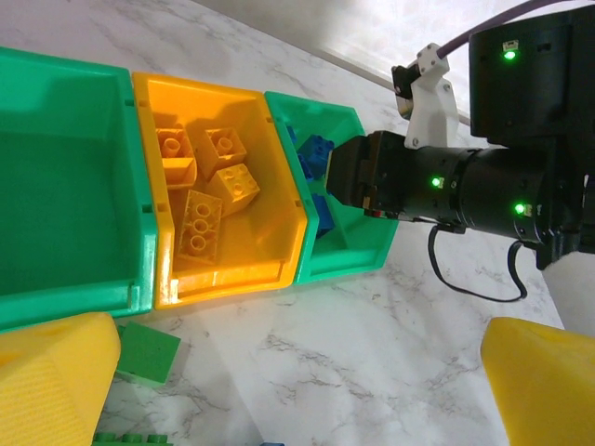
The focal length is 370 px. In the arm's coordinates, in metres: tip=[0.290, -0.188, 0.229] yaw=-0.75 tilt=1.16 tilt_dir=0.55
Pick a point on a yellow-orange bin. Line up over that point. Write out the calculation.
Yellow-orange bin: pixel (253, 243)
Spot straight below the gripper: (136, 402)
Error right in the picture: about 0.073 m
Error up in the picture: about 0.145 m
Picture right, in the arm's axes = (cos(yaw), sin(yaw)) = (cos(-0.75), sin(-0.75)) = (0.732, -0.682)
Picture up, in the arm's axes = (-sin(yaw), cos(yaw)) = (0.682, 0.732)
Move = error right * picture right + error up * picture up = 0.073 * (0.732, -0.682) + 0.145 * (0.682, 0.732) = (0.152, 0.056) m
Target = tip + move = (0.290, -0.188) + (0.152, 0.056) = (0.442, -0.132) m
Distance to move = sqrt(0.152^2 + 0.056^2) = 0.162 m
Lined up already (within 0.02 m)? 0.162 >= 0.02, so no
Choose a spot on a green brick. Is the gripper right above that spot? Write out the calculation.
Green brick: pixel (147, 355)
Spot straight below the gripper: (136, 402)
Error right in the picture: about -0.005 m, after correcting for the viewing angle (in raw pixels, the point is right of the landing spot)
Error up in the picture: about 0.025 m
Picture right, in the arm's axes = (cos(yaw), sin(yaw)) = (cos(-0.75), sin(-0.75)) = (0.732, -0.682)
Picture up, in the arm's axes = (-sin(yaw), cos(yaw)) = (0.682, 0.732)
Move = error right * picture right + error up * picture up = -0.005 * (0.732, -0.682) + 0.025 * (0.682, 0.732) = (0.013, 0.022) m
Target = tip + move = (0.290, -0.188) + (0.013, 0.022) = (0.303, -0.166) m
Distance to move = sqrt(0.013^2 + 0.022^2) = 0.026 m
Lined up (within 0.02 m)? 0.026 >= 0.02, so no
